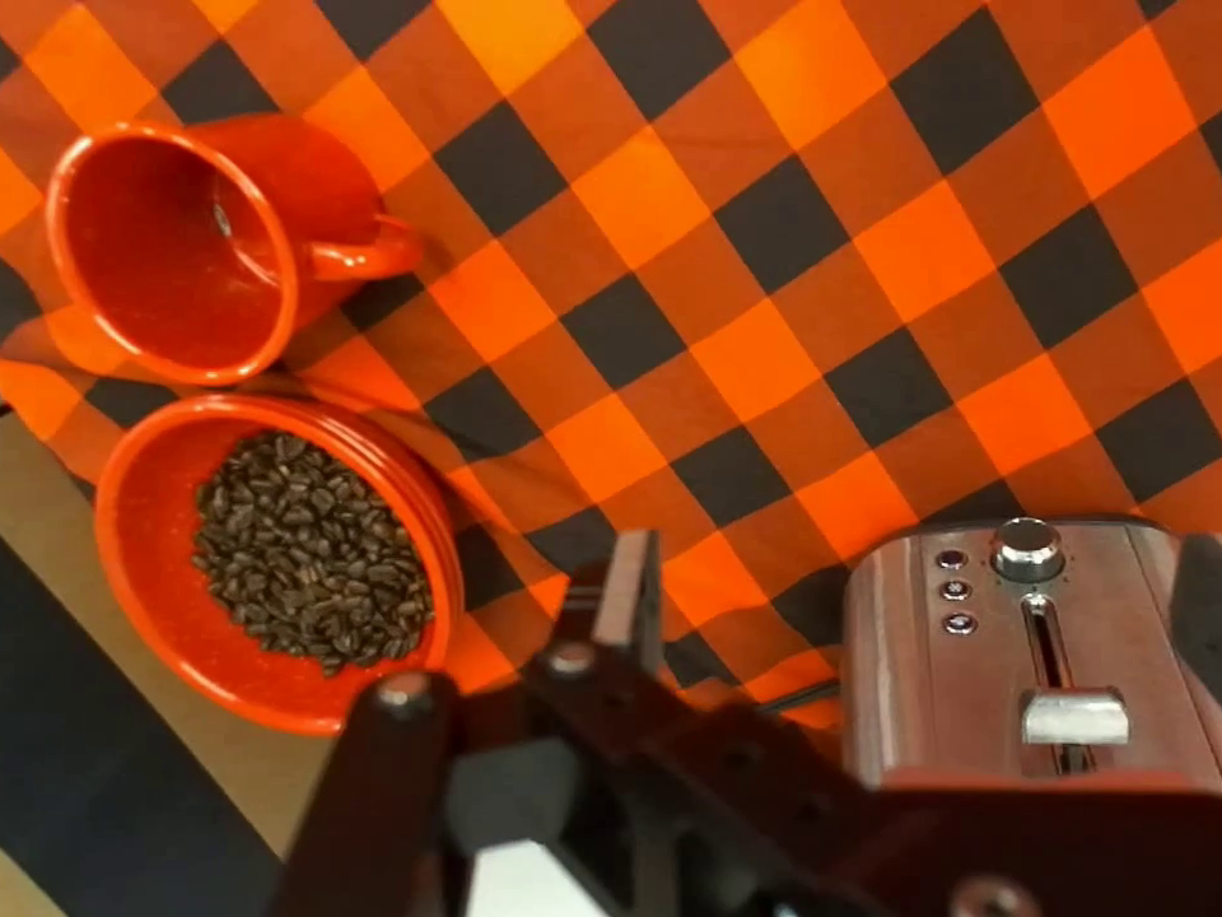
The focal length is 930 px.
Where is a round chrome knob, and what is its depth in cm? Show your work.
Pixel: (1027, 558)
Edges: (992, 550), (1060, 550)
Size in pixels = 1060 - 992 = 68 px
Real size ≈ 2.5 cm
Depth = focal length × real size / size in pixels = 930 × 2.5 / 68 = 34.2 cm
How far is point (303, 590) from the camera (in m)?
0.44
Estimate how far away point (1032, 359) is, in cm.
37.2
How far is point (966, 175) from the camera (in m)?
0.34
